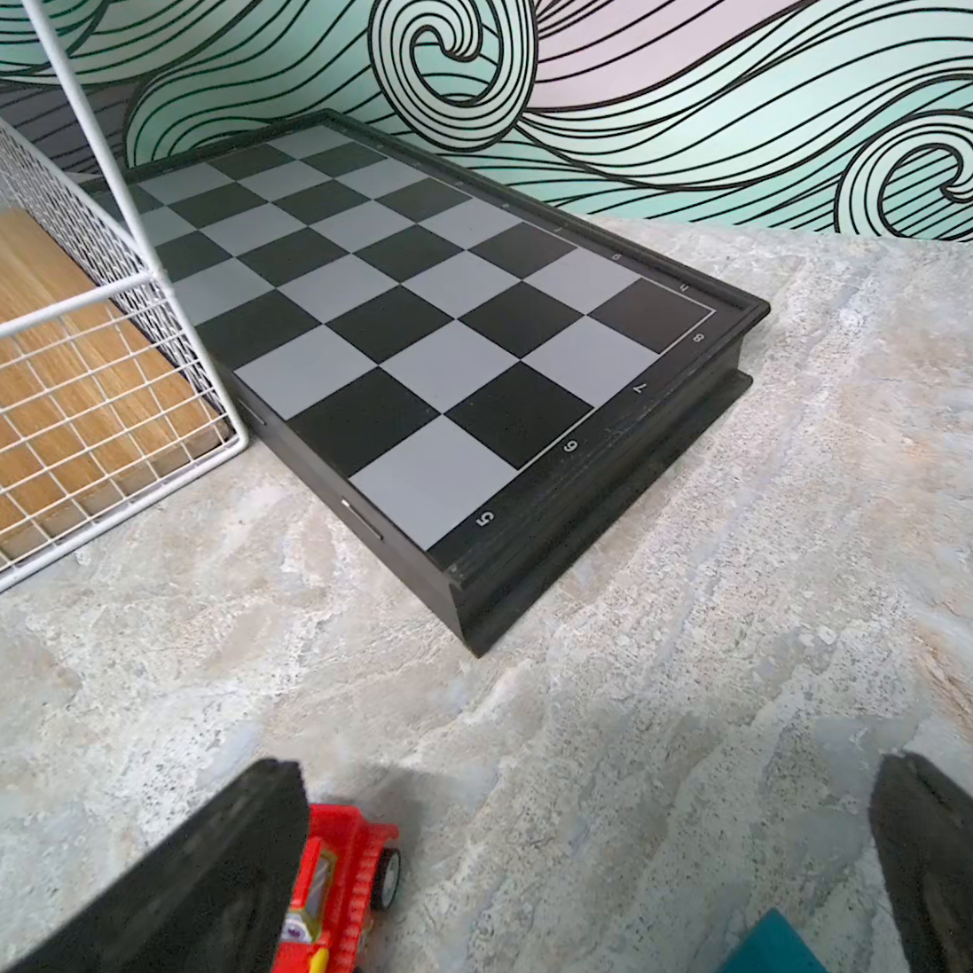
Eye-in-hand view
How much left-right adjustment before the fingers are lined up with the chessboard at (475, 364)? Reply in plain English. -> It comes to 4.1cm left.
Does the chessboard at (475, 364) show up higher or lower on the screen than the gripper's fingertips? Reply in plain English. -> The chessboard at (475, 364) is higher in the picture.
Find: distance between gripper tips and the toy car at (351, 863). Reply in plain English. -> Looks like 8.9cm.
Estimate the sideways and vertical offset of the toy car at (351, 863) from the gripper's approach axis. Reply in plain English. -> It's 5.5cm left and 6.5cm down.
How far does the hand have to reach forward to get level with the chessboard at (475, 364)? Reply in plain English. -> 17.5cm from the fingertips.
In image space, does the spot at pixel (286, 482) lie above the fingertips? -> Yes.
